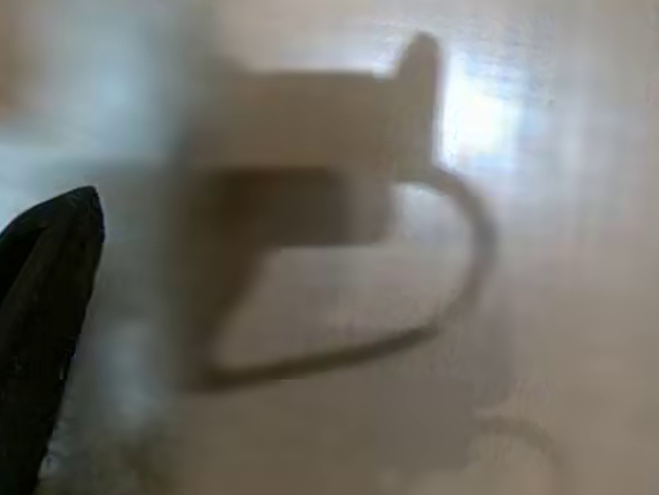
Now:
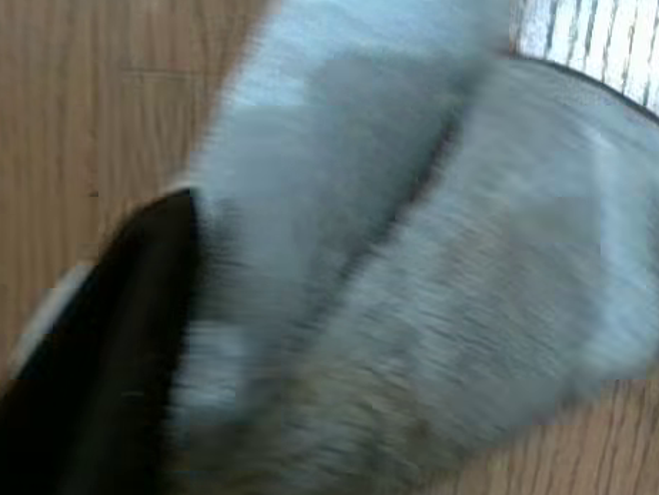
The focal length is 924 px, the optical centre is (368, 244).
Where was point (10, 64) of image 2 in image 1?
out of view
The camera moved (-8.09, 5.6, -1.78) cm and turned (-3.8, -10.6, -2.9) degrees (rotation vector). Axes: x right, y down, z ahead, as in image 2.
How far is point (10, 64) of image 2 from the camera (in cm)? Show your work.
Same point in image 1: out of view, so can't triangulate
Estimated depth ≈ 35.7 cm
